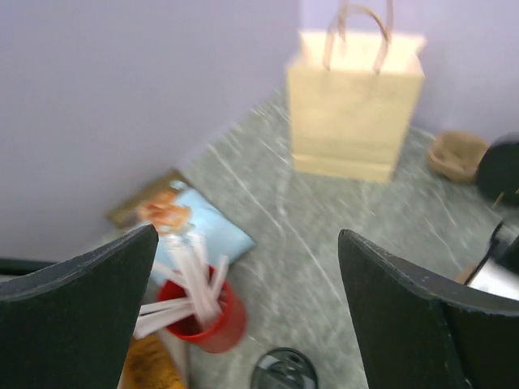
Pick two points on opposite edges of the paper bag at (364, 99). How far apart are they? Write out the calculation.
True size ≈ 21.5 cm
Opposite edges: (287, 74), (410, 115)
Size in pixels = √((410 - 287)² + (115 - 74)²) = 130 px
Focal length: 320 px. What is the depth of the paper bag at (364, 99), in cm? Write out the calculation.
Distance from the camera = focal length × true size / size in pixels = 320 × 21.5 / 130 = 52.9 cm
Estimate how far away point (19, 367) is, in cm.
6.8
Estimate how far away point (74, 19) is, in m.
0.464
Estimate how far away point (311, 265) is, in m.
0.607
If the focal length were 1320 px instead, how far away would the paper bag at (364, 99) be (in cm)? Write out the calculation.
Distance from the camera = focal length × true size / size in pixels = 1320 × 21.5 / 130 = 218.3 cm
